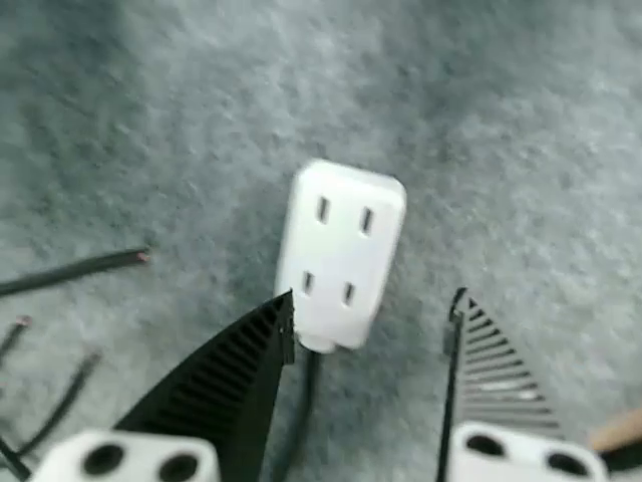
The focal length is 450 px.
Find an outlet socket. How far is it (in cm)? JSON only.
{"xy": [341, 251], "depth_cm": 12.2}
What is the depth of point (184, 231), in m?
0.148
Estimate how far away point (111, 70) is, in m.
0.135
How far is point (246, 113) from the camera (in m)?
0.133
